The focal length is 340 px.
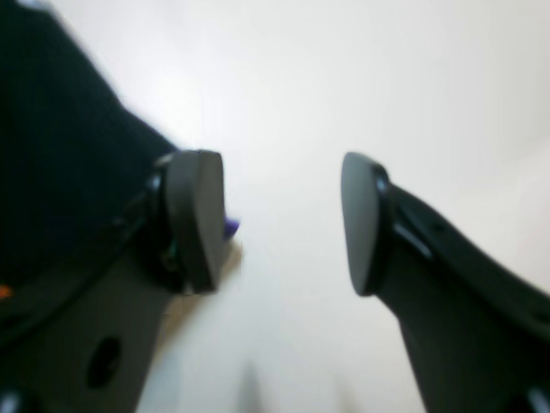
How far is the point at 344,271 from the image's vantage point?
22.8 centimetres

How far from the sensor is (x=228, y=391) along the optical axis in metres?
0.20

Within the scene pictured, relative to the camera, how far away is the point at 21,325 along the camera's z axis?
0.05m

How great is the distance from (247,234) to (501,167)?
0.22 meters

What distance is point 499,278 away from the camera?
62 mm

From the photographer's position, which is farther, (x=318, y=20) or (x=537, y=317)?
(x=318, y=20)

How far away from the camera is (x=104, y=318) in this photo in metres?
0.07

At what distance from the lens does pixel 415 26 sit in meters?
0.30

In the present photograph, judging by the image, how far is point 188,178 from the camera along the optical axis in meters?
0.09

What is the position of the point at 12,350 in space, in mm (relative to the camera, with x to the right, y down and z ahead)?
(-37, 20, 48)

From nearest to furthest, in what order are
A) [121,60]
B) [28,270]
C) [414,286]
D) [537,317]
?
1. [537,317]
2. [414,286]
3. [28,270]
4. [121,60]

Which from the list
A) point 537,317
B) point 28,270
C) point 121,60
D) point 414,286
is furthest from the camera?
point 121,60

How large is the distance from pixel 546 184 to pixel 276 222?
0.23 meters

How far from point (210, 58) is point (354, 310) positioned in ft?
0.68

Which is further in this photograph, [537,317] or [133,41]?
[133,41]

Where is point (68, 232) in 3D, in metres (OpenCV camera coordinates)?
(-0.103, 0.013, 0.172)

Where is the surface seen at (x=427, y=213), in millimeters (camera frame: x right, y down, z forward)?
(37, 2, 82)

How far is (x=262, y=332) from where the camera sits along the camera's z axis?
210 mm

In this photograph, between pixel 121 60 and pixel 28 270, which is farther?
pixel 121 60

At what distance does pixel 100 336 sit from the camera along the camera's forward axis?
0.219ft

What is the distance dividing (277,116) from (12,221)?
17.2 centimetres

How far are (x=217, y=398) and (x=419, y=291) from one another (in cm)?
16.5

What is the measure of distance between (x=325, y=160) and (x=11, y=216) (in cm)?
18.9
